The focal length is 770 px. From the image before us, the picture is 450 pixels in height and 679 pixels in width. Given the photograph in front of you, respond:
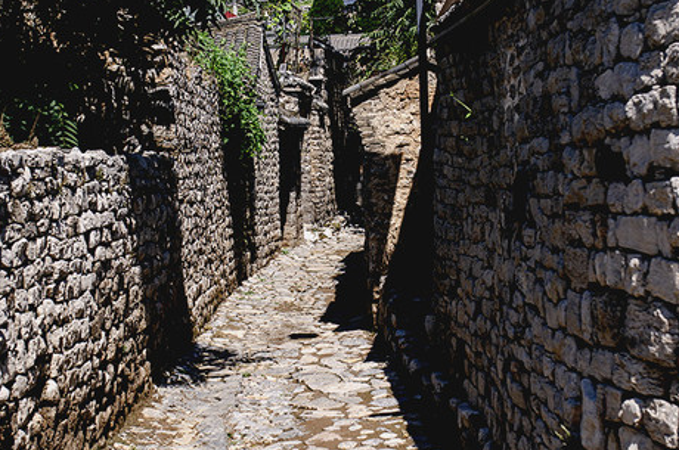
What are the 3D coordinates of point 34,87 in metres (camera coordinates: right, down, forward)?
(-2.80, -1.26, 7.01)

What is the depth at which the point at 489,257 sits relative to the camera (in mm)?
5304

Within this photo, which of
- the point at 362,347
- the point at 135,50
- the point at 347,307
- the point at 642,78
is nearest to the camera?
the point at 642,78

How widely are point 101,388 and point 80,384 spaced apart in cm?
45

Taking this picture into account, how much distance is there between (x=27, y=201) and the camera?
4.60 m

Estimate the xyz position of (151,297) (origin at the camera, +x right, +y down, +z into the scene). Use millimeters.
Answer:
(-1819, 699, 7380)

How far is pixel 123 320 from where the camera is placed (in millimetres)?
6372

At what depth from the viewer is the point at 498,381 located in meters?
4.89

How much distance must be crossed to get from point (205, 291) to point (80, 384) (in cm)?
493

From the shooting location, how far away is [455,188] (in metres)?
6.42

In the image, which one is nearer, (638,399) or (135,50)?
(638,399)

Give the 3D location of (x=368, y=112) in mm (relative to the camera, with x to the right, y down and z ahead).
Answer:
(318, -1244, 8551)

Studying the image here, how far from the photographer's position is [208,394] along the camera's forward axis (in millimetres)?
7361

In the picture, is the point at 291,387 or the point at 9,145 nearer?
the point at 9,145

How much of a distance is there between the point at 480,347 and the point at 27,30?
5235 millimetres

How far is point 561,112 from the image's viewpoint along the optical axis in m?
3.73

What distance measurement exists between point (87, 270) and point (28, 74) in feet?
8.50

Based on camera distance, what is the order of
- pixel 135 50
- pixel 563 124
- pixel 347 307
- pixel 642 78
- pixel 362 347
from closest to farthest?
pixel 642 78, pixel 563 124, pixel 135 50, pixel 362 347, pixel 347 307

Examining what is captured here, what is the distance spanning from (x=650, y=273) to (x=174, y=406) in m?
5.09

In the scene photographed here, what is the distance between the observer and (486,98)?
542 cm

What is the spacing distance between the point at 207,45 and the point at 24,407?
8214mm

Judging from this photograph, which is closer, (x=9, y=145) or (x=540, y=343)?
(x=540, y=343)

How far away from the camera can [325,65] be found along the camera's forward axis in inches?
990
